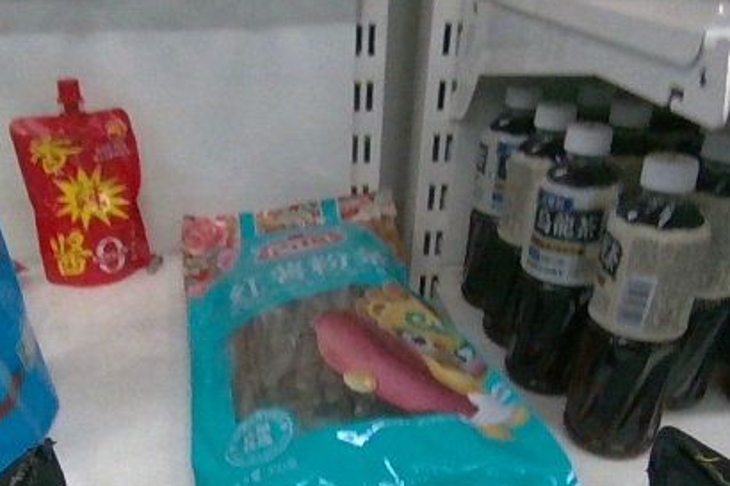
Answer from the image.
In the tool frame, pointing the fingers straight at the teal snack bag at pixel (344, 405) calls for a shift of 2.7 cm to the right and 18.5 cm down.
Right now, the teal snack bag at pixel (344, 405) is 31.5 cm from the gripper tips.
